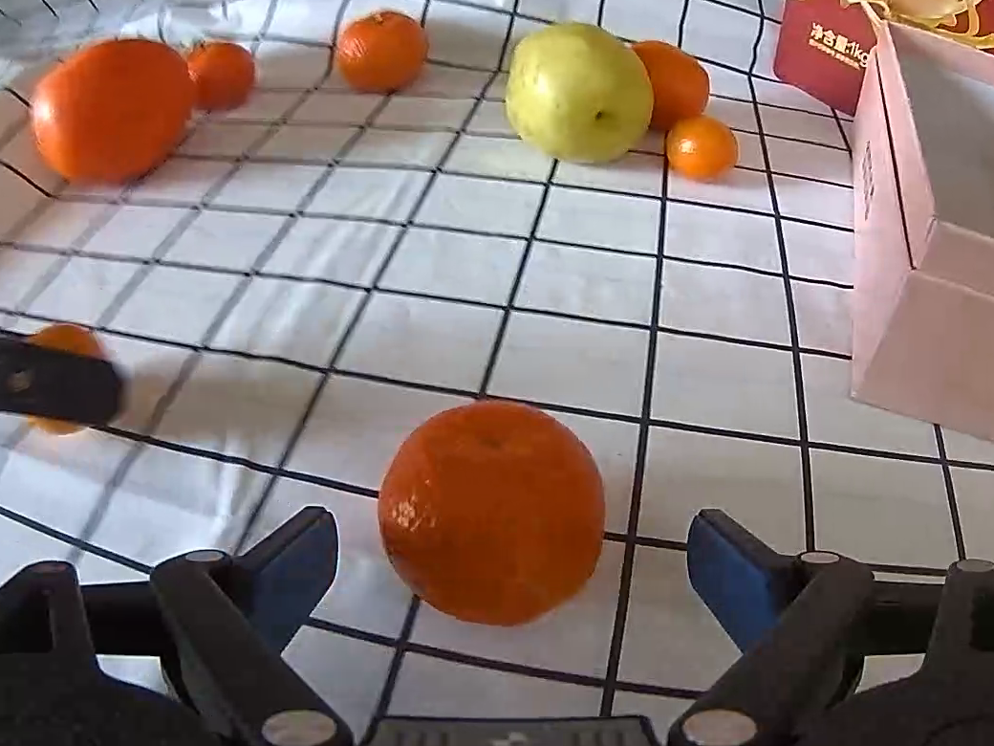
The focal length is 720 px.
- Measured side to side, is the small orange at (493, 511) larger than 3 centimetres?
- Yep.
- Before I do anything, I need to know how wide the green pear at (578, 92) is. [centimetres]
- The green pear at (578, 92): about 5.9 centimetres.
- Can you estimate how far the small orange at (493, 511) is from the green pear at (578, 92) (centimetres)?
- Looks like 19.4 centimetres.
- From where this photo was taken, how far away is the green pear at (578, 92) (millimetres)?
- Depth: 263 millimetres.
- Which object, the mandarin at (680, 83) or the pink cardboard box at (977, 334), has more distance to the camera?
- The mandarin, I'd say.
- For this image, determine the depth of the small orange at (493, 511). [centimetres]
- The small orange at (493, 511) sits about 11.8 centimetres away.
